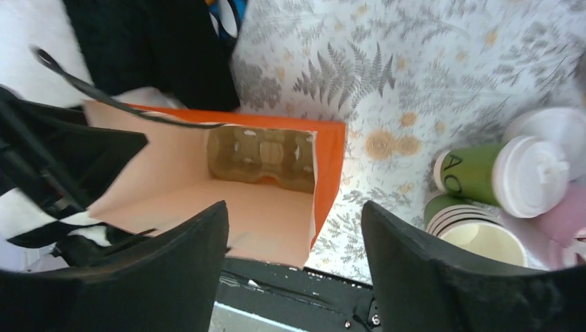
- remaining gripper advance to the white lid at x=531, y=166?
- 0.118 meters
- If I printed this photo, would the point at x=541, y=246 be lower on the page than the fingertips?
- yes
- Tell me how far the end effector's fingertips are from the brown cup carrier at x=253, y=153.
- 0.332 meters
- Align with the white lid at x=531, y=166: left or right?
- right
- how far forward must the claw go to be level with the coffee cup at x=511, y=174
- 0.112 meters
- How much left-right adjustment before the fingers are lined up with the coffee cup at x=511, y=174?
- 0.225 meters right
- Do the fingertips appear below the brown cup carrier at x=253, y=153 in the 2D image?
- yes
